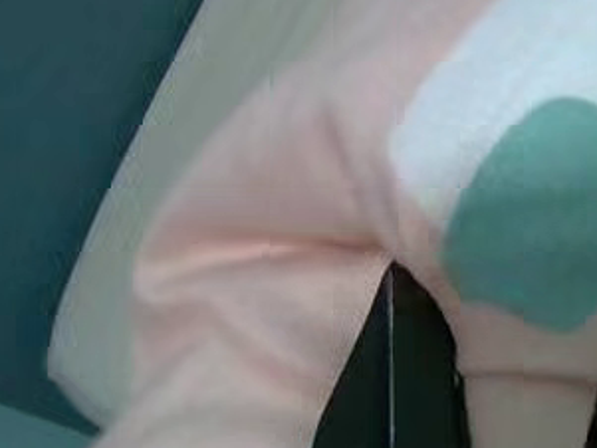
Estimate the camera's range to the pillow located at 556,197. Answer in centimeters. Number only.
7
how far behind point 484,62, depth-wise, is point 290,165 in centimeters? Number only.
4
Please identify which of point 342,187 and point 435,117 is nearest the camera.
point 435,117
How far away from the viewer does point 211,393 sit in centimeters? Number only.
13
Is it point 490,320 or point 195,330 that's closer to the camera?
point 490,320
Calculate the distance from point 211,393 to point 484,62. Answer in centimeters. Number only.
7
